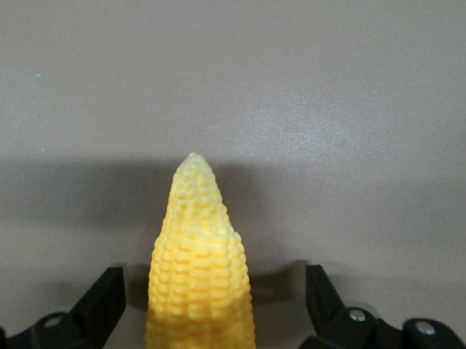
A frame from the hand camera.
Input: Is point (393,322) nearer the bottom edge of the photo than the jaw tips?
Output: yes
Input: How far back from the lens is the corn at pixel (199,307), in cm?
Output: 11.5
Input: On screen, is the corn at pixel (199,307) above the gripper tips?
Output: no
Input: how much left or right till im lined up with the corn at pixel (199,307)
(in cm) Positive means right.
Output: -0.3
